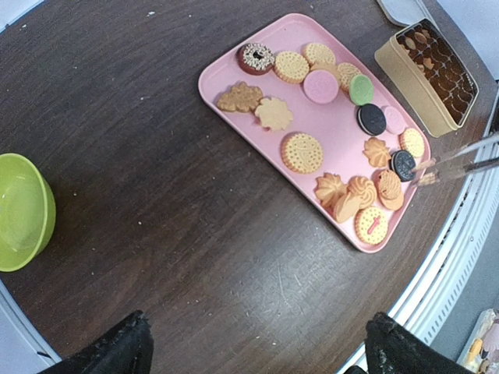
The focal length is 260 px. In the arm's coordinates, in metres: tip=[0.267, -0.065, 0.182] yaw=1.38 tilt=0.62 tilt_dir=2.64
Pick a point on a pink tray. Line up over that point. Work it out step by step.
Pink tray: pixel (331, 122)
Spot straight below the gripper: (221, 272)
Offset right in the picture ≈ 0.133 m
Offset up in the picture ≈ 0.180 m
Picture right, in the arm's axes = (cos(yaw), sin(yaw)) = (cos(1.38), sin(1.38)) = (0.190, 0.982)
Picture up, in the arm's axes = (-sin(yaw), cos(yaw)) = (-0.982, 0.190)
Move = offset right × picture right + offset up × picture up = 0.133 × (0.190, 0.982) + 0.180 × (-0.982, 0.190) = (-0.151, 0.165) m
New position = tip + move = (0.267, -0.065) + (-0.151, 0.165) = (0.116, 0.100) m
Length of the move = √((-0.151)² + 0.165²) = 0.224 m
Lined up before moving (within 0.02 m)? 0.224 ≥ 0.02, so no
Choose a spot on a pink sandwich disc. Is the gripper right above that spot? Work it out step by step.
Pink sandwich disc: pixel (321, 86)
Spot straight below the gripper: (221, 272)
Offset right in the picture ≈ 0.116 m
Offset up in the picture ≈ 0.222 m
Picture right, in the arm's axes = (cos(yaw), sin(yaw)) = (cos(1.38), sin(1.38)) = (0.190, 0.982)
Picture up, in the arm's axes = (-sin(yaw), cos(yaw)) = (-0.982, 0.190)
Move = offset right × picture right + offset up × picture up = 0.116 × (0.190, 0.982) + 0.222 × (-0.982, 0.190) = (-0.196, 0.156) m
New position = tip + move = (0.267, -0.065) + (-0.196, 0.156) = (0.071, 0.091) m
Length of the move = √((-0.196)² + 0.156²) = 0.251 m
Lined up (within 0.02 m)? 0.251 ≥ 0.02, so no
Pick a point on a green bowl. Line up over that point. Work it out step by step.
Green bowl: pixel (26, 196)
Spot straight below the gripper: (221, 272)
Offset right in the picture ≈ -0.224 m
Offset up in the picture ≈ 0.069 m
Picture right, in the arm's axes = (cos(yaw), sin(yaw)) = (cos(1.38), sin(1.38)) = (0.190, 0.982)
Picture up, in the arm's axes = (-sin(yaw), cos(yaw)) = (-0.982, 0.190)
Move = offset right × picture right + offset up × picture up = -0.224 × (0.190, 0.982) + 0.069 × (-0.982, 0.190) = (-0.110, -0.207) m
New position = tip + move = (0.267, -0.065) + (-0.110, -0.207) = (0.157, -0.272) m
Length of the move = √((-0.110)² + (-0.207)²) = 0.234 m
Lined up before moving (within 0.02 m)? 0.234 ≥ 0.02, so no
